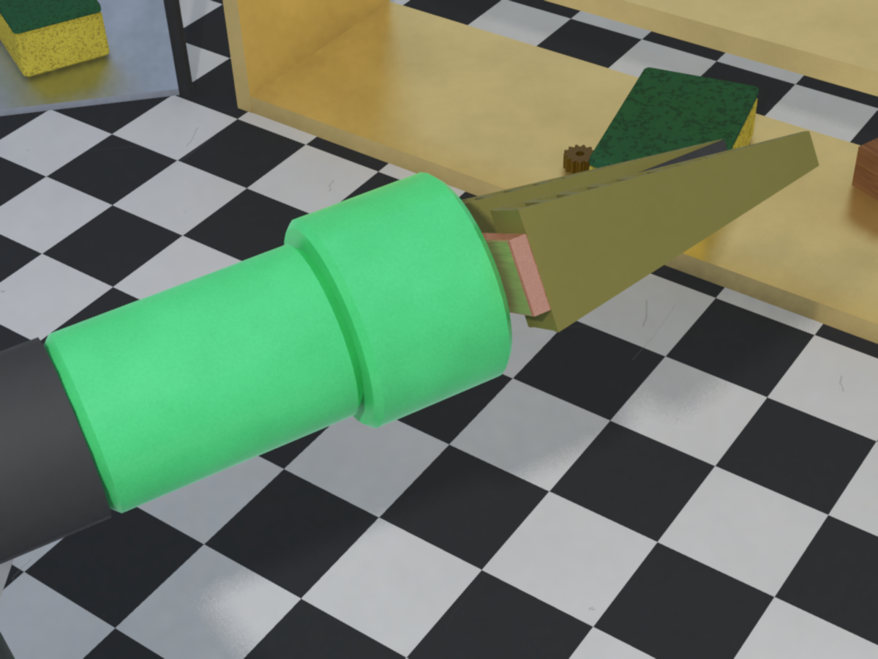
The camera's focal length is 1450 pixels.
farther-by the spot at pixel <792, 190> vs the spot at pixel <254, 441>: 47.5 cm.
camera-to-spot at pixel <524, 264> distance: 39.6 cm.
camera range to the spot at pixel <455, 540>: 68.8 cm.
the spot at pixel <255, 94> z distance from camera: 98.2 cm.
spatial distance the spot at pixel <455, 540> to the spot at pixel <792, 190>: 33.4 cm.
